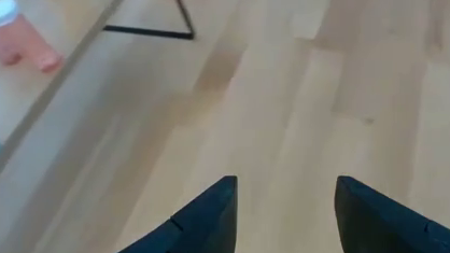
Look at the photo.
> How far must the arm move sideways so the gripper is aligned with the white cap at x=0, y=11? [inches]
left by 8.2 inches
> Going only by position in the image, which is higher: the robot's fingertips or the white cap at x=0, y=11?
the white cap at x=0, y=11
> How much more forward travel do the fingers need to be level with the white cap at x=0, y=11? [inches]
7.4 inches
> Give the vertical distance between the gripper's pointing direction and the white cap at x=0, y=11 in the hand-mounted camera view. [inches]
up by 2.2 inches
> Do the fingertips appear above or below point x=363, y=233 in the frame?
above
